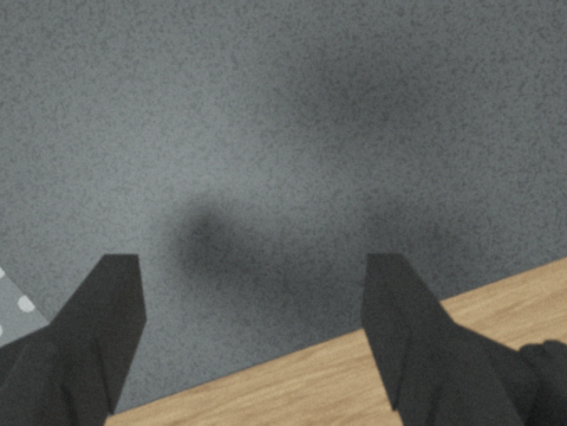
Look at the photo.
Along the camera's viewing axis, the spot at pixel column 396, row 83 is 0.159 m out.
Looking through the camera, the spot at pixel column 266, row 256 is about 0.164 m away.
The spot at pixel column 280, row 215 appears at a camera distance of 0.163 m.
In camera coordinates, the spot at pixel column 194, row 201 has a depth of 0.160 m.
The difference in camera distance, the spot at pixel column 261, row 418 minus the spot at pixel column 362, row 33, is 0.987 m.
The scene depth at the spot at pixel column 314, row 52 is 0.156 m.
A string stretched from the spot at pixel column 362, row 33 to the spot at pixel column 194, row 201 would measure 0.087 m.
Taking depth into account, the spot at pixel column 280, row 215 and the spot at pixel column 261, row 418 are 1.124 m apart.
